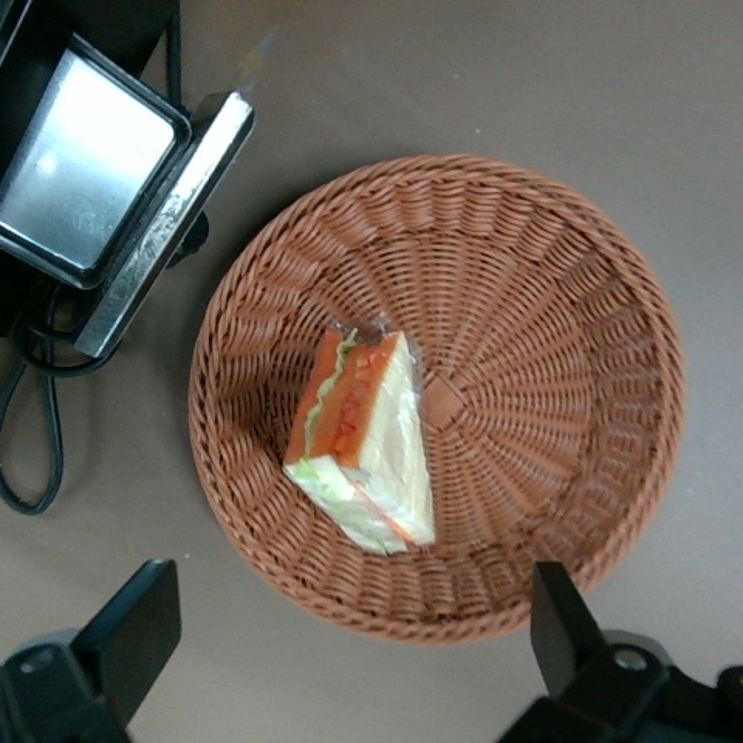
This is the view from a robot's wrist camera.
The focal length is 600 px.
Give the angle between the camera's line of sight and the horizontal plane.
82°.
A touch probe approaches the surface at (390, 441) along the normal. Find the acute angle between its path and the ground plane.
20°.
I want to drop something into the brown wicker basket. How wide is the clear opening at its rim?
27 centimetres.
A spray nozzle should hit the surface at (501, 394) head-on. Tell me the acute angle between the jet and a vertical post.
2°.
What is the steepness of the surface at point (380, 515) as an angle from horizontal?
51°.
